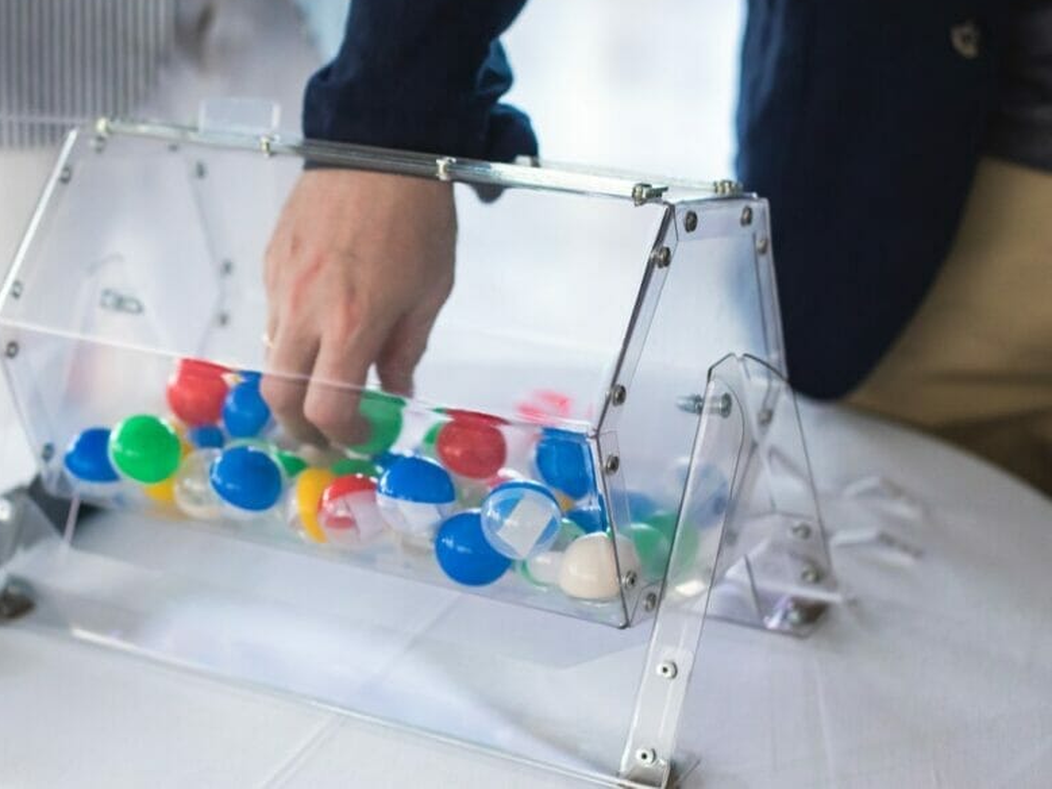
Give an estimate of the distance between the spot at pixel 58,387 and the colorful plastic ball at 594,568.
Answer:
~1.1 feet
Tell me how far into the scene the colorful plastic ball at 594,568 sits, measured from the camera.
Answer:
~3.6 feet
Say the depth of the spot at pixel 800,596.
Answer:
~3.9 feet
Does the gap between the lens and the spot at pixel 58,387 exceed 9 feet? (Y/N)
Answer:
N
